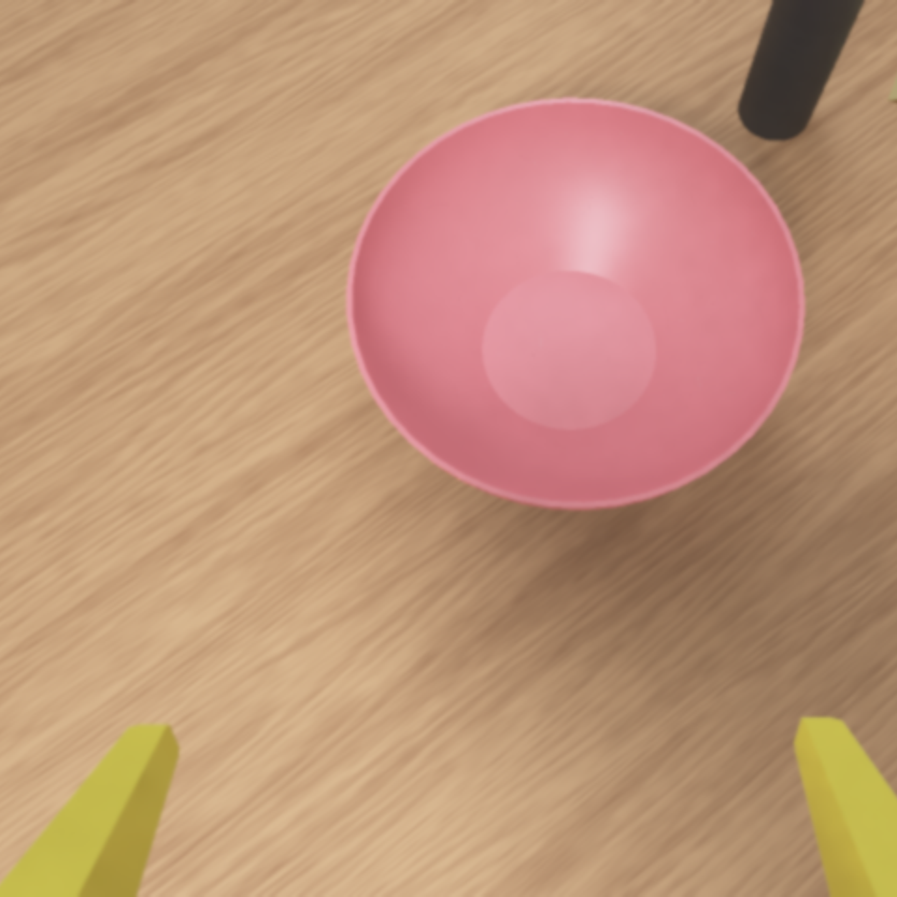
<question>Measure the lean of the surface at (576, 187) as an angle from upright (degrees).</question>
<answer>46</answer>
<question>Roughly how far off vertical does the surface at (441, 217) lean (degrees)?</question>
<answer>39</answer>
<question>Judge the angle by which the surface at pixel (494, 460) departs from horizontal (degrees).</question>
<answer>45</answer>
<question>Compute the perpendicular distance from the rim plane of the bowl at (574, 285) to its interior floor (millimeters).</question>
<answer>54</answer>
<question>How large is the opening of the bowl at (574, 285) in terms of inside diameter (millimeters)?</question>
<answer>164</answer>
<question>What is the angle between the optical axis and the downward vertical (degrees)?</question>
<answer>19</answer>
